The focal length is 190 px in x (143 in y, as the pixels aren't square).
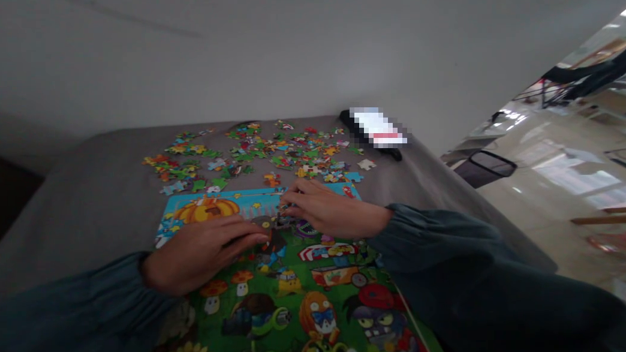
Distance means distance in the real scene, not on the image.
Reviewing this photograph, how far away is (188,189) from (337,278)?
10.86 inches

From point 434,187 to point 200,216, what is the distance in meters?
0.40

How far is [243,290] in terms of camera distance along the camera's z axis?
0.21 metres

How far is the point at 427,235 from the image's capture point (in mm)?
185

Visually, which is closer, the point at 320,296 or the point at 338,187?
the point at 320,296

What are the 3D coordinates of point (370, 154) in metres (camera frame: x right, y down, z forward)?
(0.121, -0.062, 0.415)

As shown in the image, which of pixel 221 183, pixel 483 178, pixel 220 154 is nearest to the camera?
pixel 221 183

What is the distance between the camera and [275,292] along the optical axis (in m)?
0.22

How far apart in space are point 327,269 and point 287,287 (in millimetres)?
55

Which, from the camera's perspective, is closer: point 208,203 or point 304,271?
point 304,271

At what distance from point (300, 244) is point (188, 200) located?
19.1cm

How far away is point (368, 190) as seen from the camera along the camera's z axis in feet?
1.13

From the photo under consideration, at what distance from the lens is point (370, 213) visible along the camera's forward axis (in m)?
0.21

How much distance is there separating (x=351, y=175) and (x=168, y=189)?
313 mm

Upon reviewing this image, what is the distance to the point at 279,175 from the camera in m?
0.34

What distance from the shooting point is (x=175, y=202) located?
0.28 meters

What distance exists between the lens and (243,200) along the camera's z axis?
11.82 inches

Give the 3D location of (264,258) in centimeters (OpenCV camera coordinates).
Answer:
(-6.2, 13.9, 24.2)

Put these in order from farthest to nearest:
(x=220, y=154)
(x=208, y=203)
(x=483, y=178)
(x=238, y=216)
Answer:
(x=483, y=178) → (x=220, y=154) → (x=208, y=203) → (x=238, y=216)

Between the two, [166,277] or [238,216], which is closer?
[166,277]

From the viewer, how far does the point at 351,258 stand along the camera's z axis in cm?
25.6

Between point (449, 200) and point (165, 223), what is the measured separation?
0.45 m

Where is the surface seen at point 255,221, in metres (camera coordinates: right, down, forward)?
(-0.084, 0.088, 0.277)
